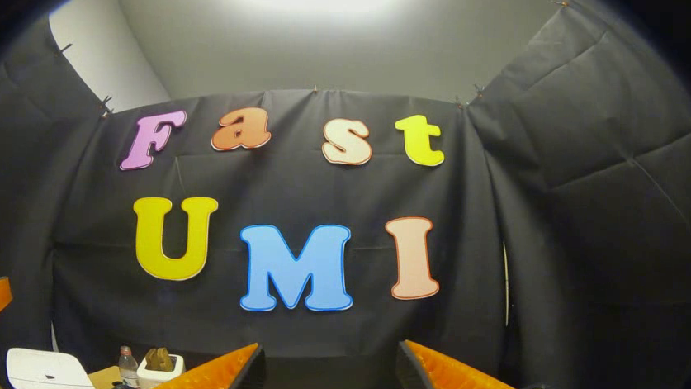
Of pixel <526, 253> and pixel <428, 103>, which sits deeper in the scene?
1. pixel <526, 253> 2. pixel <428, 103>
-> 2
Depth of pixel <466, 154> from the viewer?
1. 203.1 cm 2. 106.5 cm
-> 2
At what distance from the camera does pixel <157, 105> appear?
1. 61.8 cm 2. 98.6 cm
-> 2
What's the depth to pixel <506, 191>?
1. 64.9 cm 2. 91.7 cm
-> 2
